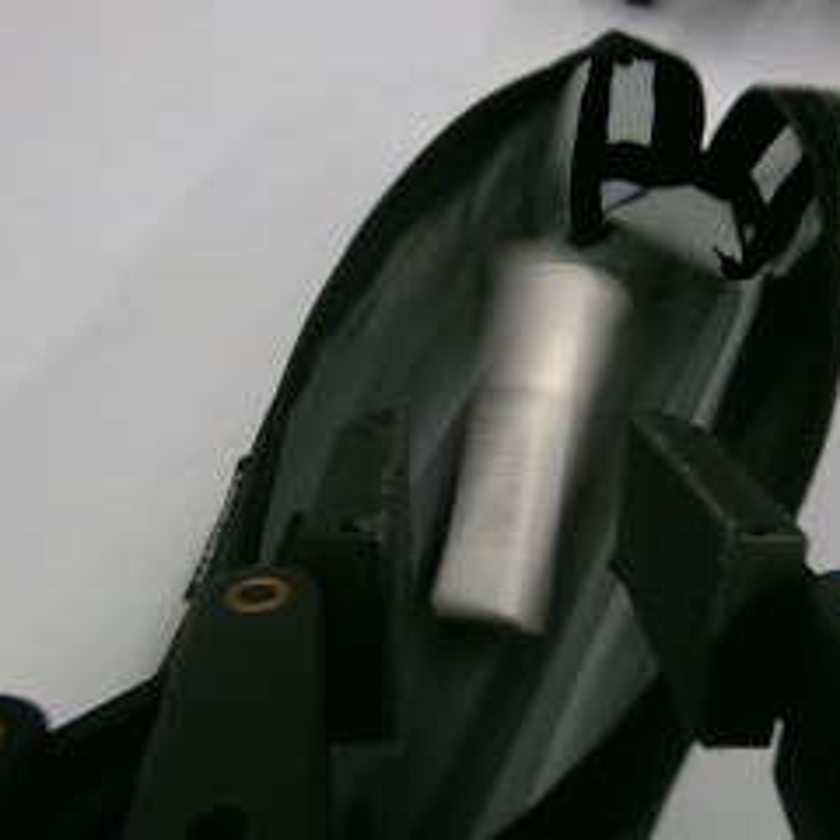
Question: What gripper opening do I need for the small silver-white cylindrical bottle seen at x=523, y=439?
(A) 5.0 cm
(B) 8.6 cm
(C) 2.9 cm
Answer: C

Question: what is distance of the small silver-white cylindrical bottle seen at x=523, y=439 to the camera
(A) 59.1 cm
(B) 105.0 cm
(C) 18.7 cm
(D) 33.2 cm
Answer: C

